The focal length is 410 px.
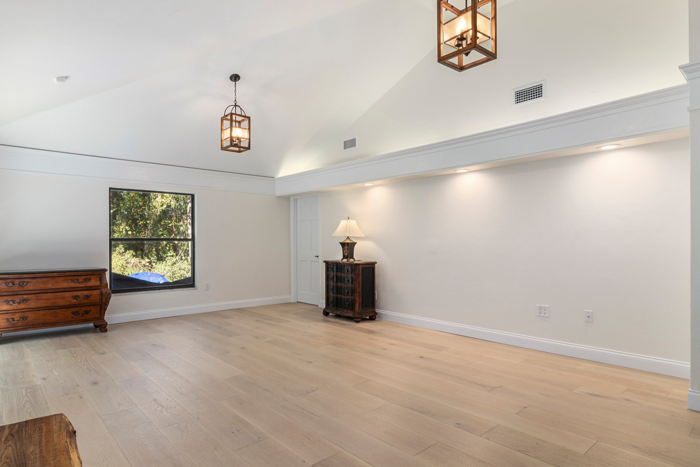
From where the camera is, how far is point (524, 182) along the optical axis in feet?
14.8

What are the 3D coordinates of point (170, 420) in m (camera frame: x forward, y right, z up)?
(2.53, -1.16, -1.21)

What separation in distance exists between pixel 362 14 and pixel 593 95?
2402mm

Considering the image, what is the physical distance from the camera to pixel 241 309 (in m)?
6.61

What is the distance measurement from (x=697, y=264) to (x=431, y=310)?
2.84 m

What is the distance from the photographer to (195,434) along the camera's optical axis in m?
2.35

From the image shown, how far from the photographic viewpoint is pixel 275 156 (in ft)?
21.6

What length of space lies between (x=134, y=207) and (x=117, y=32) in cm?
343

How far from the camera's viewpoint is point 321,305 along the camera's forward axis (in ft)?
22.6

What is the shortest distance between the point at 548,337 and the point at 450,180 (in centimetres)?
205

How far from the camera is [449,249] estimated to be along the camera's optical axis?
514 centimetres

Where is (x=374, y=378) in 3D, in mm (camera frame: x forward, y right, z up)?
(3393, 192, -1210)

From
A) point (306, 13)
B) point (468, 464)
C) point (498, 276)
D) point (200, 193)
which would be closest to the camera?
point (468, 464)

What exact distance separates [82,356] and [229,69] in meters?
3.37

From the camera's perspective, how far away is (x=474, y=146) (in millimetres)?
4548

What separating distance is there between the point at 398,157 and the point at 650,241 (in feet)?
8.89

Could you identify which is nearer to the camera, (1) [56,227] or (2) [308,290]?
(1) [56,227]

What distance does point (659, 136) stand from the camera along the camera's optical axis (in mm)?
3540

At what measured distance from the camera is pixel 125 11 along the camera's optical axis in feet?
8.40

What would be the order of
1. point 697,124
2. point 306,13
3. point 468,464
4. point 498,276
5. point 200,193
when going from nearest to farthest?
point 468,464 < point 697,124 < point 306,13 < point 498,276 < point 200,193

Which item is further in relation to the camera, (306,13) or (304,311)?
(304,311)

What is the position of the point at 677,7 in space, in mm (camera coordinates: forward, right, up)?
(3628, 2684, 1853)

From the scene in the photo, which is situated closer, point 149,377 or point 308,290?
point 149,377
